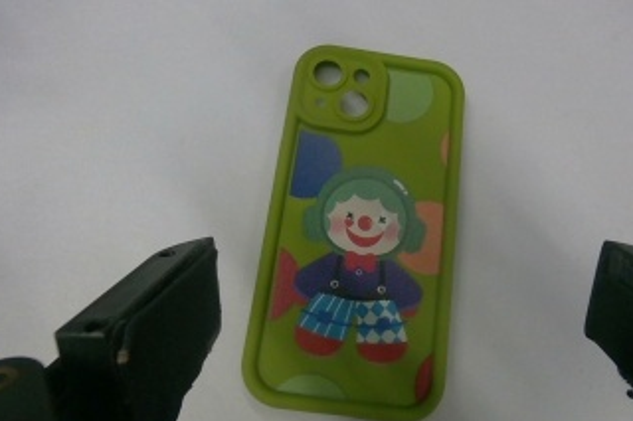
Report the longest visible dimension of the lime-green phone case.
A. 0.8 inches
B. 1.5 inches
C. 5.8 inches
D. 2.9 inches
C.
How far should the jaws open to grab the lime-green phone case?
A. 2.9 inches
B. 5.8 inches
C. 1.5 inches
A.
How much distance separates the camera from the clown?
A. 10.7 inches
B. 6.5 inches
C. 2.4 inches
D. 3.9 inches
B.
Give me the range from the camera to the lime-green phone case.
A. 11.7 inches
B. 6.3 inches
B.
